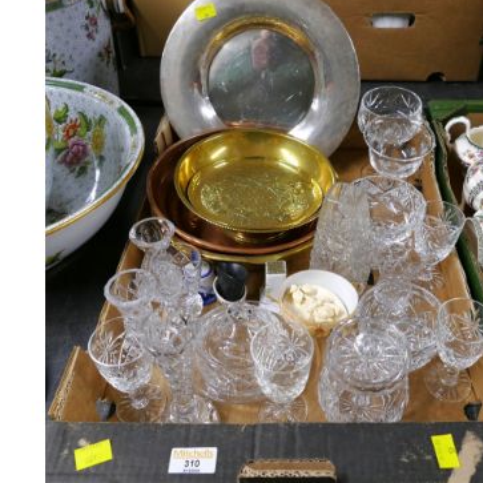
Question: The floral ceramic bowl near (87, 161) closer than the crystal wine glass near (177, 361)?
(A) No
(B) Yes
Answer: A

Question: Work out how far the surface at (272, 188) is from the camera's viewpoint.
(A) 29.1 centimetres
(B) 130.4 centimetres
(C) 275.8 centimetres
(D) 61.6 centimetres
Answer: B

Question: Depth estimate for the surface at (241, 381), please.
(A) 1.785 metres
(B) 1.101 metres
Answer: B

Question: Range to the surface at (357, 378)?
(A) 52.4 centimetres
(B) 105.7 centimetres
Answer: B

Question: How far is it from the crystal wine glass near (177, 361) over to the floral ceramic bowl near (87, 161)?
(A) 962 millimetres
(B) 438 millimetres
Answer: B

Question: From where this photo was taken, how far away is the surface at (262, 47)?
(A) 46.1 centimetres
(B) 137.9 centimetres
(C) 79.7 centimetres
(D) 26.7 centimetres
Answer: B

